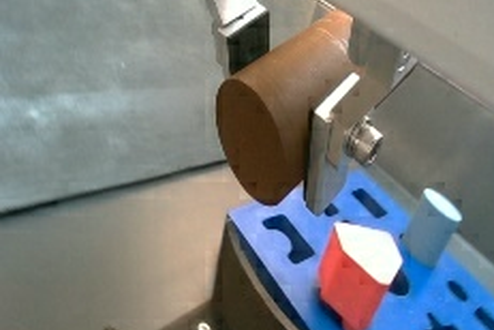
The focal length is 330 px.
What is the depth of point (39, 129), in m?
0.324
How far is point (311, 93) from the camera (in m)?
0.131
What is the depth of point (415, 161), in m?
0.574
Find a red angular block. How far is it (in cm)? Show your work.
Pixel: (358, 266)
Edges: (322, 260), (383, 290)
Size in the image = √((383 − 322)² + (290 − 260)²) = 68 px
Actual size ≈ 5.3 cm
Distance from the camera = focal length × actual size ÷ size in the image = 330 × 5.3 ÷ 68 = 25.7 cm
